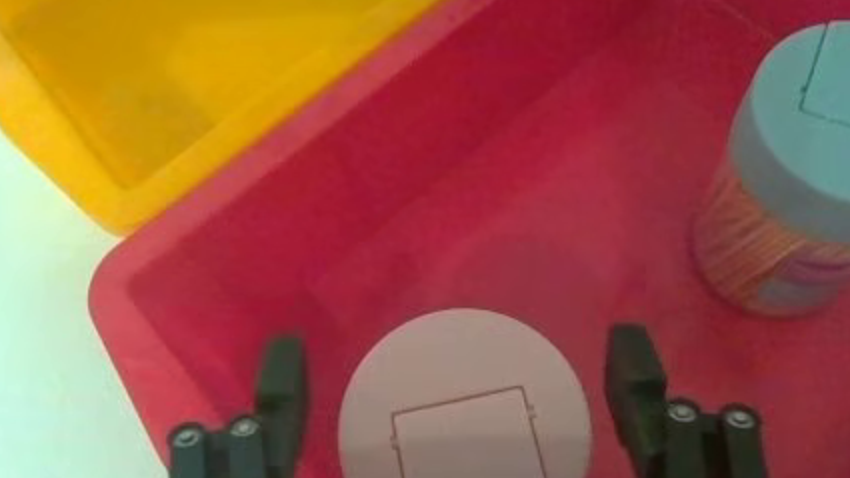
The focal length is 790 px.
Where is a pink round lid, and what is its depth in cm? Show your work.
Position in the image: (465, 425)
Opposite edges: (341, 422), (587, 409)
Apparent size = √((587 − 341)² + (422 − 409)²) = 246 px
Actual size ≈ 4.8 cm
Distance = focal length × actual size ÷ apparent size = 790 × 4.8 ÷ 246 = 15.4 cm
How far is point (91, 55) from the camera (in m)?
0.315
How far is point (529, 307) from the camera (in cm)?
24.8
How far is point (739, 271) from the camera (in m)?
0.219
